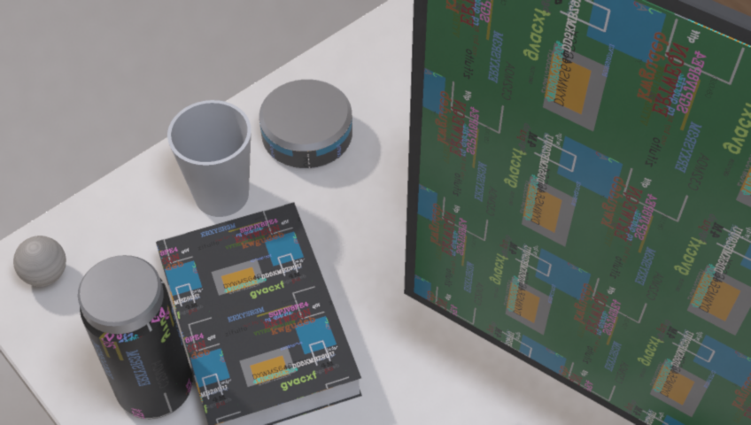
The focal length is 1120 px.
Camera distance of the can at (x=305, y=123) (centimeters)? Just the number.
101.2
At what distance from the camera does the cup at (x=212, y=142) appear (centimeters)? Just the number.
99.0
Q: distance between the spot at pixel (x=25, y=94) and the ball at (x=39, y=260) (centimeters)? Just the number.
126.6
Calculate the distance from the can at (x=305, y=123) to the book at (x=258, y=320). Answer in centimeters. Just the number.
20.4
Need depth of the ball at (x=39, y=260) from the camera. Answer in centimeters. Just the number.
92.4
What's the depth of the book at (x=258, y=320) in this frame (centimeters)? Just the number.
89.9
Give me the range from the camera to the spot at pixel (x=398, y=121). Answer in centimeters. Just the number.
105.8
